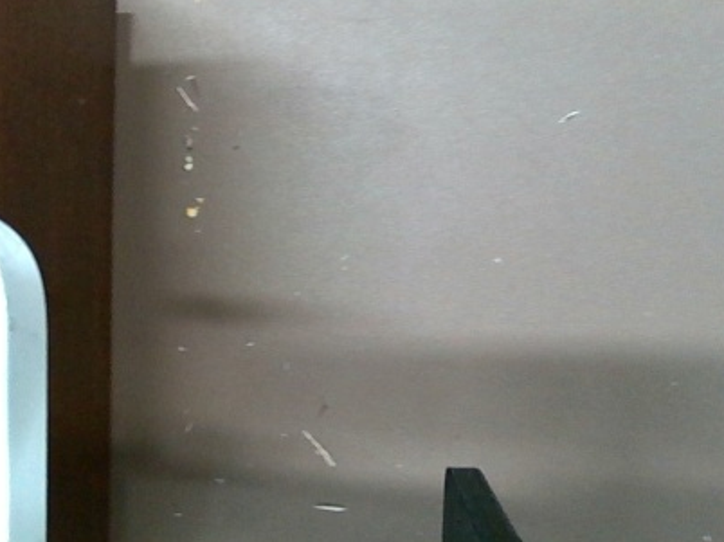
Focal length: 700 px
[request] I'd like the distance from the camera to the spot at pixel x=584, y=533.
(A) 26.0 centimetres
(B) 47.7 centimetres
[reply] (A)
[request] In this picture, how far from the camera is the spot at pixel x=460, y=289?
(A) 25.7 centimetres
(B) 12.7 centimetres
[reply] (A)
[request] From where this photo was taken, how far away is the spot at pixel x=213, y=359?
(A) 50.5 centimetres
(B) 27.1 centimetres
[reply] (B)
